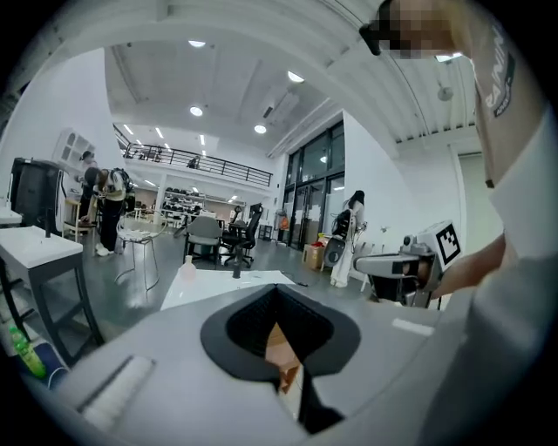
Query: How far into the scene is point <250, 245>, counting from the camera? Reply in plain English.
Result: About 7.5 ft.
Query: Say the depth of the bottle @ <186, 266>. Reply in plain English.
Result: Estimated at 1.7 ft.
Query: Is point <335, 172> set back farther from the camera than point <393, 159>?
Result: Yep
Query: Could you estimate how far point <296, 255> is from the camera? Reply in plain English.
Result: Around 12.3 ft.
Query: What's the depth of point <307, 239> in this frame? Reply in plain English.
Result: Somewhere near 14.7 ft.
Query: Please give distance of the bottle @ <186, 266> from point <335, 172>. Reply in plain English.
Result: About 13.6 ft.
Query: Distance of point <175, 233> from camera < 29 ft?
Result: Yep
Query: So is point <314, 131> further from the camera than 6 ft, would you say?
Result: Yep
